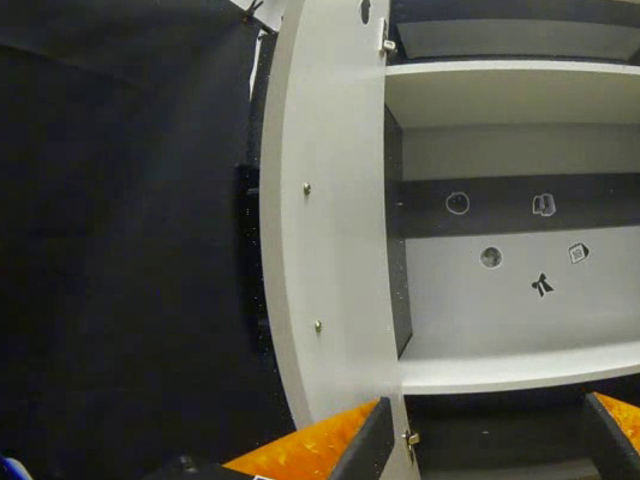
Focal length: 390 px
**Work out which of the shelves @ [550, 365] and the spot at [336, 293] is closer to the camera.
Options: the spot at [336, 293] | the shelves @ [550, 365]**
the spot at [336, 293]

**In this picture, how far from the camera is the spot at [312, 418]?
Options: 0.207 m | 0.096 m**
0.207 m

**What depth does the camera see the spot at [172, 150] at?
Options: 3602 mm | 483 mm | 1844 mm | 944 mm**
944 mm

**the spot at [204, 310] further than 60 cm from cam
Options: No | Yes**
Yes

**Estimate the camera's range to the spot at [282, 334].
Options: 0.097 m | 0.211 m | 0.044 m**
0.211 m

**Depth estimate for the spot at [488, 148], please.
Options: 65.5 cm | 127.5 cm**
65.5 cm

